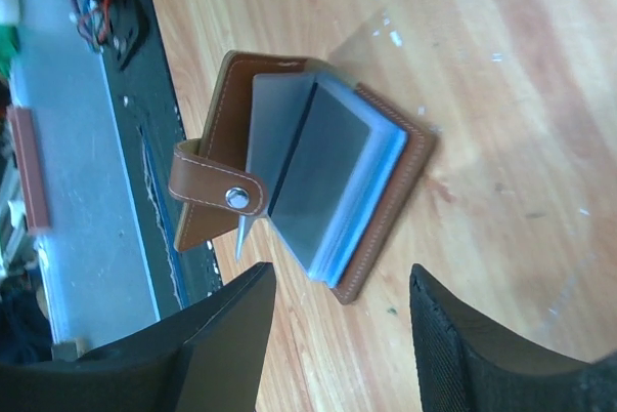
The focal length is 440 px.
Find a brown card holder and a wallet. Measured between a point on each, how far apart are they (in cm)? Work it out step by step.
Brown card holder: at (222, 193), depth ~ 18.4 cm
Wallet: at (306, 159), depth ~ 23.2 cm
Offset in the image plane ~ 3.6 cm
Depth offset = 23.2 - 18.4 = 4.8 cm
Distance = sqrt(offset in the image plane**2 + depth offset**2) = sqrt(3.6**2 + 4.8**2) = 6.0 cm
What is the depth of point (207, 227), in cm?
22.6
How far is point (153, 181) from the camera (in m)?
0.402
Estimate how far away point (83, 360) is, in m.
0.067
